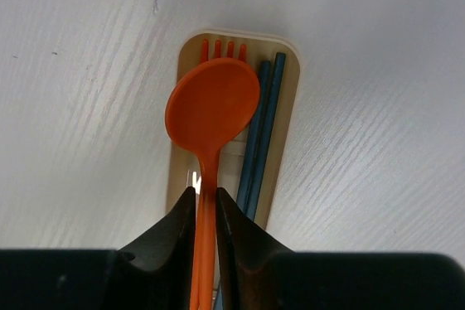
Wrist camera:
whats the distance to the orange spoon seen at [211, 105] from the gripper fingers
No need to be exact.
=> 5 cm
